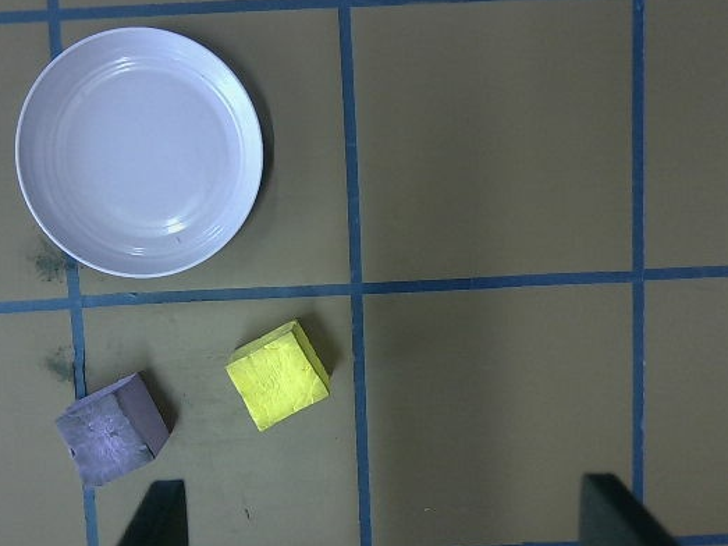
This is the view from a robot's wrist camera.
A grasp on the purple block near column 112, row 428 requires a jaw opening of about 7.6 centimetres.
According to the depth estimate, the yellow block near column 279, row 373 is 49.5 centimetres from the camera.
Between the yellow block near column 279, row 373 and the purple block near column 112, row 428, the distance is 13.6 centimetres.
